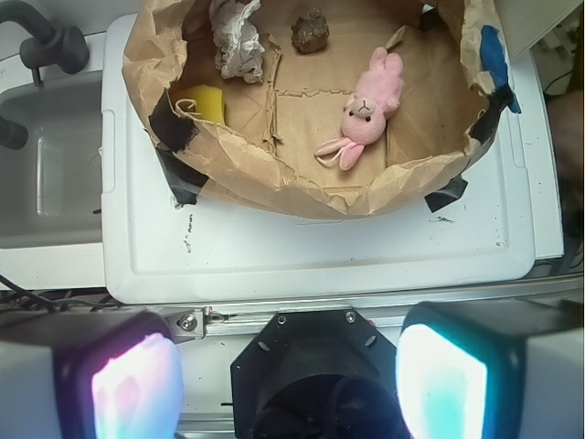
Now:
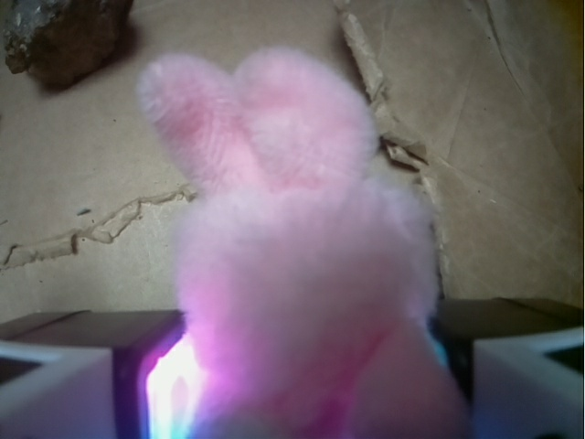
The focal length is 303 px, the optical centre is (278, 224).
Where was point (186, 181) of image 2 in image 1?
[333, 88]
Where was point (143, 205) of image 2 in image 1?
[319, 91]
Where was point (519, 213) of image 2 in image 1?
[415, 124]
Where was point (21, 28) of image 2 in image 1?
[305, 37]
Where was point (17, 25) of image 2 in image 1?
[304, 35]
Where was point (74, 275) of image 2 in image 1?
[299, 102]
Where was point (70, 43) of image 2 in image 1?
[314, 44]
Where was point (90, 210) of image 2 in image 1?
[306, 88]
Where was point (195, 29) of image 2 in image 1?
[344, 48]
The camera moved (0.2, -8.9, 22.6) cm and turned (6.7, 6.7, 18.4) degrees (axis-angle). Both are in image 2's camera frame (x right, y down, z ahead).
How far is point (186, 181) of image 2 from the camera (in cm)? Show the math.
In image 1: (333, 88)
Lens distortion: small
Without the rotation = (333, 88) rotated by (-6.7, -6.7, -18.4) degrees = (258, 125)
Disparity in x = 258 - 186 = 72 px
Pixels from centre = 258 - 278 = -20 px
Depth = (focal length · move right - pixels from centre · move ahead) / disparity = (303 · 0.2 - (-20) · 22.6) / 72 = (60.6 - (-452)) / 72 = 512.6 / 72 = 7.1 cm
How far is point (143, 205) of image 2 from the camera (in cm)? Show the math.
In image 1: (319, 91)
Lens distortion: small
Without the rotation = (319, 91) rotated by (-6.7, -6.7, -18.4) degrees = (246, 131)
Disparity in x = 246 - 143 = 103 px
Pixels from centre = 246 - 278 = -32 px
Depth = (focal length · move right - pixels from centre · move ahead) / disparity = (303 · 0.2 - (-32) · 22.6) / 103 = (60.6 - (-723.2)) / 103 = 783.8 / 103 = 7.6 cm
